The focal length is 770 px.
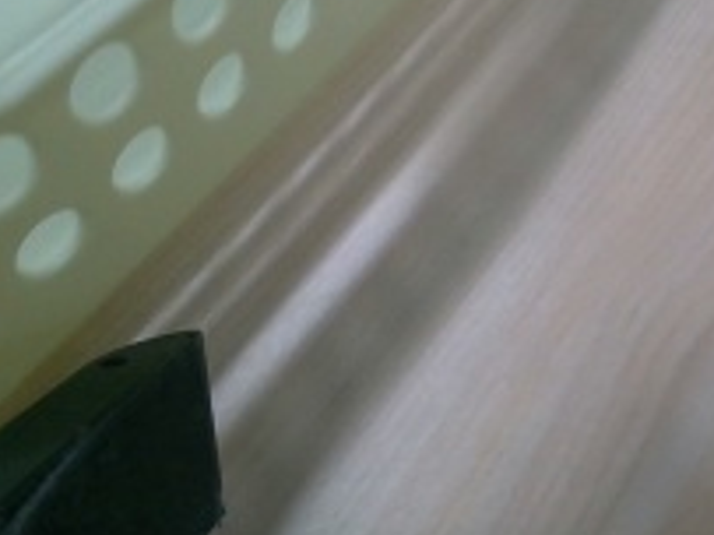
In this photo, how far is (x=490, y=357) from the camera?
0.384 ft

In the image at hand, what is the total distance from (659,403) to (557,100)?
58mm

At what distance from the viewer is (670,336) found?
4.62 inches

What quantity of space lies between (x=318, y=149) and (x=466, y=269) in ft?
0.107

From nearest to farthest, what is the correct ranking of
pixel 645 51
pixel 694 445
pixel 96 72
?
pixel 96 72 < pixel 694 445 < pixel 645 51

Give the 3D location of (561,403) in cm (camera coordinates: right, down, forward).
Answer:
(3.1, 2.1, 11.3)

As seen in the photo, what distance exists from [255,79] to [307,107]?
20 mm

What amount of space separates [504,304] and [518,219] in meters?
0.016

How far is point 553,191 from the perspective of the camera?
129 millimetres

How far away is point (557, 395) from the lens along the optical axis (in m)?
0.114

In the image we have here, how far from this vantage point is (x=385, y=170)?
131 millimetres

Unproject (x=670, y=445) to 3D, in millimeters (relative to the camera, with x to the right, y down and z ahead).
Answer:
(48, 27, 110)

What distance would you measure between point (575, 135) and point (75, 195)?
82 mm

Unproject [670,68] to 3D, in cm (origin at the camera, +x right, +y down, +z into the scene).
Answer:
(6.0, -3.8, 14.0)

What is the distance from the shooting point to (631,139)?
13.3cm

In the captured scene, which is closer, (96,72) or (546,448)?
(96,72)

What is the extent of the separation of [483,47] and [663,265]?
53 mm

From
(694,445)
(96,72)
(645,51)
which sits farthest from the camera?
(645,51)

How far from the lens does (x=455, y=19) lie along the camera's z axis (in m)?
0.145

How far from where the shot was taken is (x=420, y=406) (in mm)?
114

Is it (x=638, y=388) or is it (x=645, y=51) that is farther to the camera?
(x=645, y=51)

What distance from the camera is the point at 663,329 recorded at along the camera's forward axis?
11.8 cm

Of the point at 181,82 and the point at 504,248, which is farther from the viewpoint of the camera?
the point at 504,248
